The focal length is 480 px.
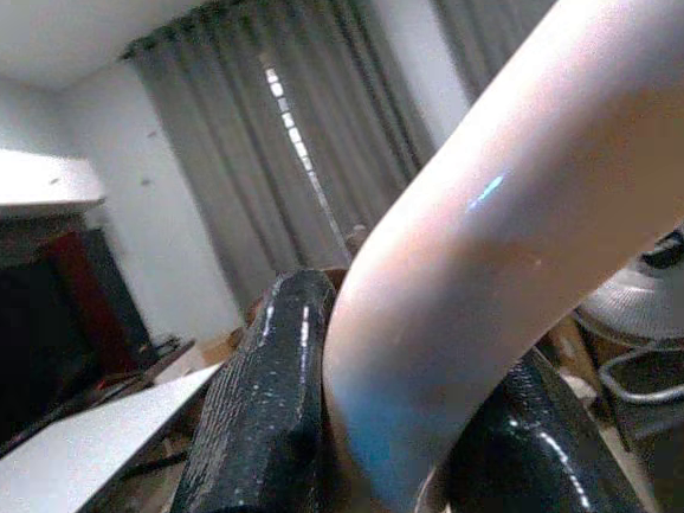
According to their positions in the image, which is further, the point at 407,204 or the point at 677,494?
the point at 677,494

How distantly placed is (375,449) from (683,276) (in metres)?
1.097

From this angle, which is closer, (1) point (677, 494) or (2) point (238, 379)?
(2) point (238, 379)

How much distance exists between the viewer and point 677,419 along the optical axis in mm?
894

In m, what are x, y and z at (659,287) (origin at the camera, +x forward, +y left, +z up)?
(0.951, -0.625, -0.060)

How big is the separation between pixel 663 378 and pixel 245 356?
1.145 m

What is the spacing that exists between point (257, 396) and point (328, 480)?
0.054ft

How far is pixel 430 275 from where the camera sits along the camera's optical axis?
0.183 ft

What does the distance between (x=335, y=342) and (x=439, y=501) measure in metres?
0.028

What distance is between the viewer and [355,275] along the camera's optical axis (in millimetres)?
63

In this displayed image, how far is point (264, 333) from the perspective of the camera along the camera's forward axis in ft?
0.218

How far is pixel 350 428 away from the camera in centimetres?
6.0

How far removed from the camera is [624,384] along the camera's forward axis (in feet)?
3.389

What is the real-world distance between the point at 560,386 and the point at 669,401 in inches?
43.09

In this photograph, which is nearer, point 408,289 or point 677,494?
point 408,289

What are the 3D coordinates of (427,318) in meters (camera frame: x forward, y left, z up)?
(0.056, -0.010, -0.007)

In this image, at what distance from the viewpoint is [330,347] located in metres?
0.063

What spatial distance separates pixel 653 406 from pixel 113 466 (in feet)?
3.568

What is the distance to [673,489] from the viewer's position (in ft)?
2.944

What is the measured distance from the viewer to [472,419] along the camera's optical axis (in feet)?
0.200

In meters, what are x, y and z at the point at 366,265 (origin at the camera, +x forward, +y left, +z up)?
(0.062, -0.003, -0.001)
